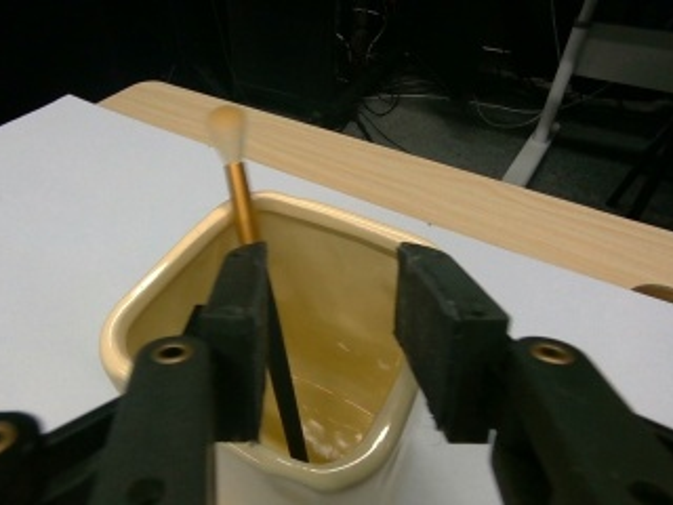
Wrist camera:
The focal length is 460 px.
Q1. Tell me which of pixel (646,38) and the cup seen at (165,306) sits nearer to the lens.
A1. the cup seen at (165,306)

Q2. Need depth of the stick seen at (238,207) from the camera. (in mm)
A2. about 136 mm

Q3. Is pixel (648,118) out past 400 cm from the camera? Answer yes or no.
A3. no

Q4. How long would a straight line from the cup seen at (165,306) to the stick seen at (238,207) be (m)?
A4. about 0.04 m

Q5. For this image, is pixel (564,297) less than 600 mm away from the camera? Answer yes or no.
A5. yes

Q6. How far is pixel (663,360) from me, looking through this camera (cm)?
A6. about 24 cm

